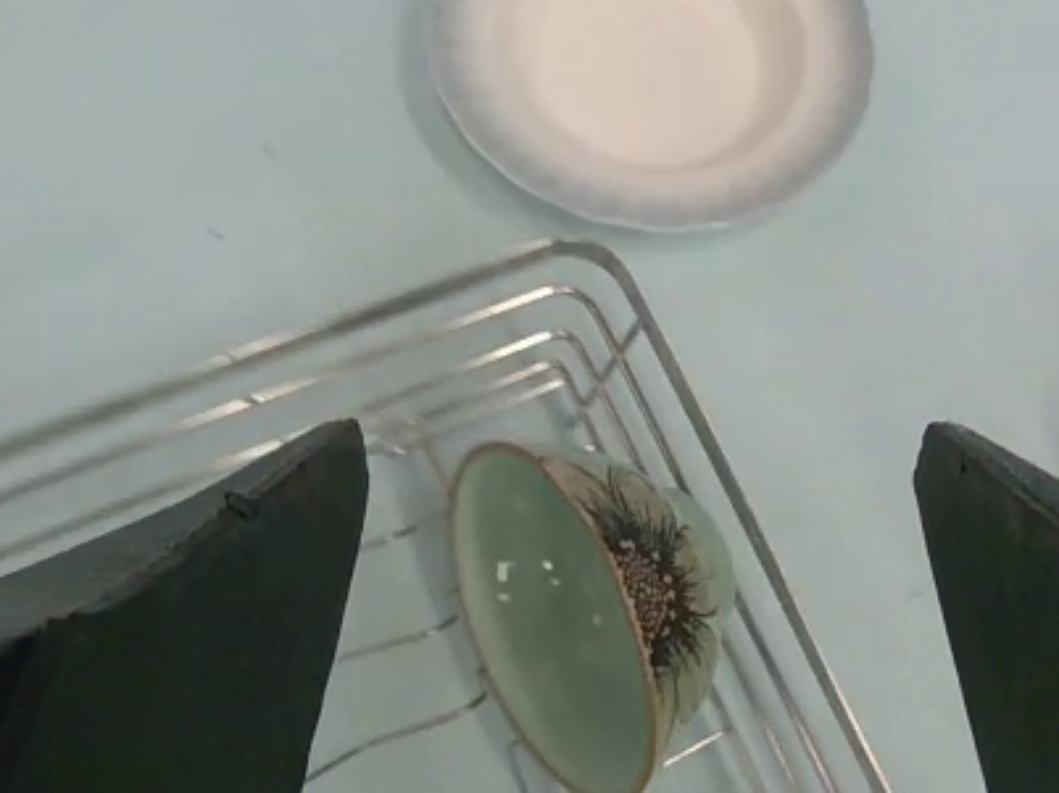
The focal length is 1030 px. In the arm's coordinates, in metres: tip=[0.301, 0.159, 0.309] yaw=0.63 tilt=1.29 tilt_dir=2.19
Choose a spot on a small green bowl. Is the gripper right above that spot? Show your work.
Small green bowl: at (588, 654)
Where the gripper would land: (621, 607)
Offset right in the image ≈ -0.009 m
Offset up in the image ≈ -0.009 m
Image right, in the arm's axes = (cos(yaw), sin(yaw)) = (cos(0.63), sin(0.63)) = (0.808, 0.589)
Image up, in the arm's axes = (-sin(yaw), cos(yaw)) = (-0.589, 0.808)
Move = offset right × image right + offset up × image up = -0.009 × (0.808, 0.589) + (-0.009) × (-0.589, 0.808) = (-0.002, -0.013) m
New position = tip + move = (0.301, 0.159) + (-0.002, -0.013) = (0.299, 0.146) m
Length of the move = √((-0.002)² + (-0.013)²) = 0.013 m
Lined up (within 0.02 m)? 0.013 < 0.02, so yes
